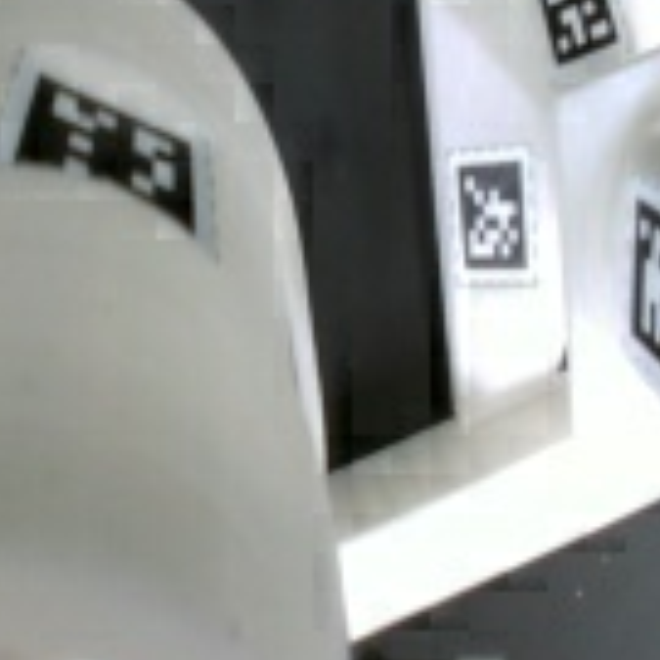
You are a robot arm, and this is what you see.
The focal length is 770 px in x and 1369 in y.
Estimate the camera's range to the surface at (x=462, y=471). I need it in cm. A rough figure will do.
It's 26 centimeters away.
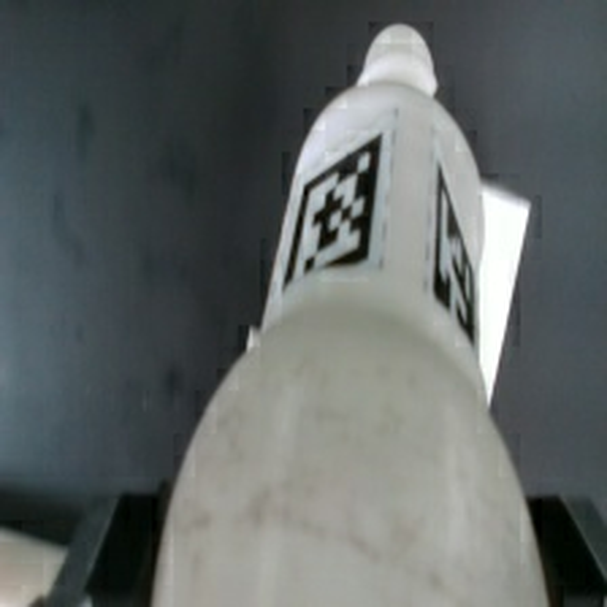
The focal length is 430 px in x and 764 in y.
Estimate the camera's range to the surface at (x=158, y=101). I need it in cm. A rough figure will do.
It's 19 centimeters away.
